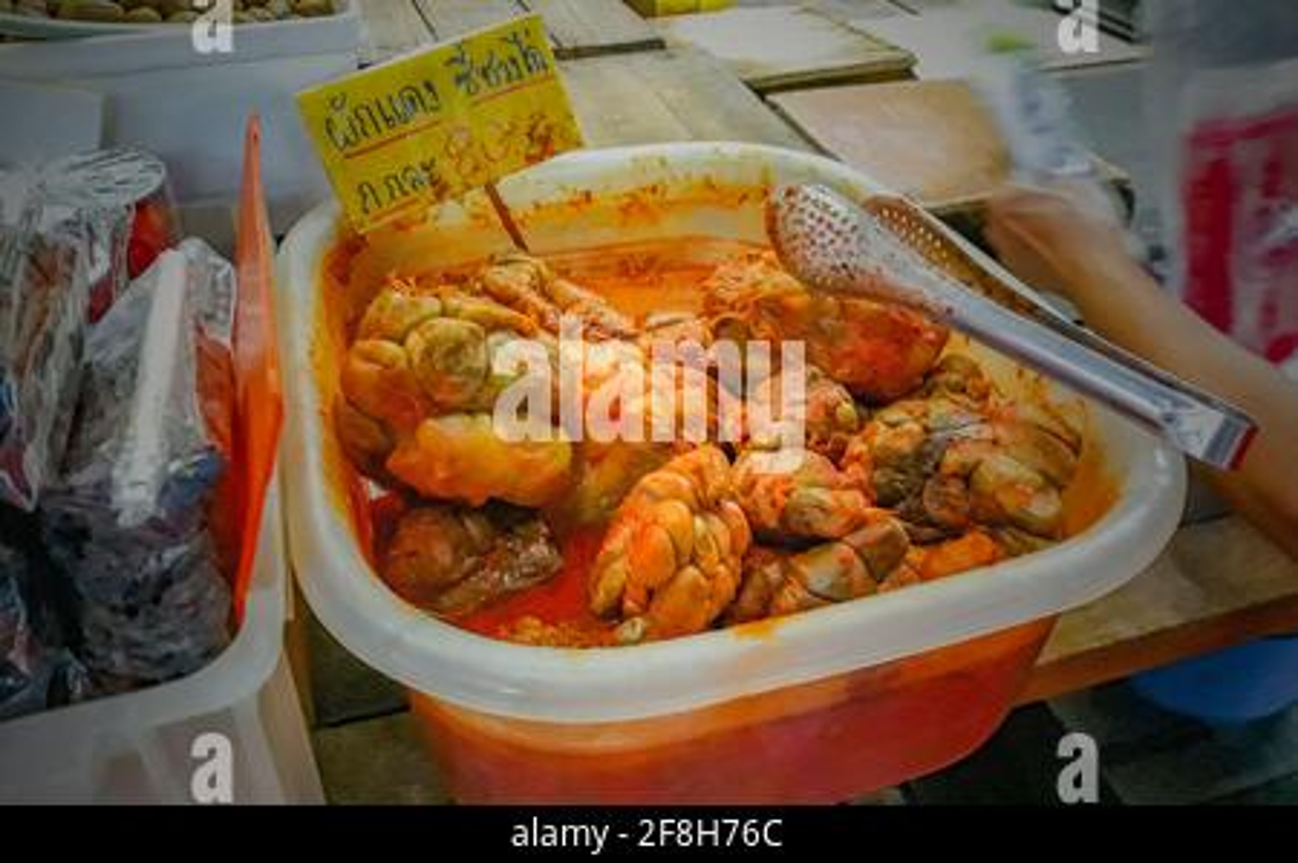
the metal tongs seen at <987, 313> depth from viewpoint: 793 mm.
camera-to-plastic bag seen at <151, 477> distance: 666 mm.
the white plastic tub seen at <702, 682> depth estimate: 693 mm.
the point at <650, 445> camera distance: 795 mm.
